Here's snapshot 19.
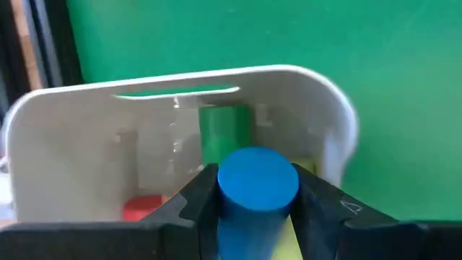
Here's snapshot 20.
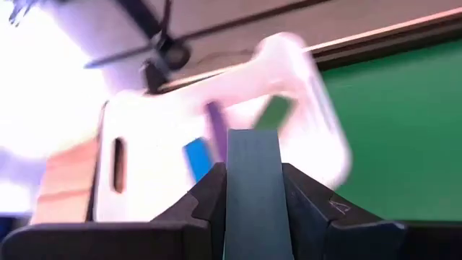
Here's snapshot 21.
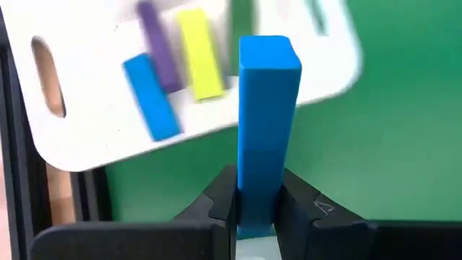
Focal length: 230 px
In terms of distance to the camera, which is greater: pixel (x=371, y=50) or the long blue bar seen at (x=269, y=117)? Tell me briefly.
Pixel (x=371, y=50).
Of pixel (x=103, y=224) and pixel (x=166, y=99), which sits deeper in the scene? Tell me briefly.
Pixel (x=166, y=99), it's more distant.
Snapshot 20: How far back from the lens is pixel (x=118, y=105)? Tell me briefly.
24.6 cm, roughly.
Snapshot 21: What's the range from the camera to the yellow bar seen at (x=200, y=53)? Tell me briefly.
Maybe 20.7 cm.
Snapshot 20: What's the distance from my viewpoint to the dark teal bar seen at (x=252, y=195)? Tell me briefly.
It's roughly 8.9 cm from the lens.
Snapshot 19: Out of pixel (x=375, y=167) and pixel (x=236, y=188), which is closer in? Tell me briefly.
Pixel (x=236, y=188), it seems.
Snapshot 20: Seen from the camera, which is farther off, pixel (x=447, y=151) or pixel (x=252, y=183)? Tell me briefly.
I think pixel (x=447, y=151).
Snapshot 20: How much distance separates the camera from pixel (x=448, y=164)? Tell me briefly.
Close to 19.9 cm.
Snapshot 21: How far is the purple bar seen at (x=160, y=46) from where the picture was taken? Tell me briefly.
Roughly 21.0 cm.
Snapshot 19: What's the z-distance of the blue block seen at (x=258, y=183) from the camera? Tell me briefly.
About 8.3 cm from the camera.
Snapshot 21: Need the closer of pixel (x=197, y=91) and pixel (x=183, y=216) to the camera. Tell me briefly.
The nearer one is pixel (x=183, y=216).
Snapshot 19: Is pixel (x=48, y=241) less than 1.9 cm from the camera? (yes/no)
No.
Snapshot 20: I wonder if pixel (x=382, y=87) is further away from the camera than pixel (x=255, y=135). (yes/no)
Yes.
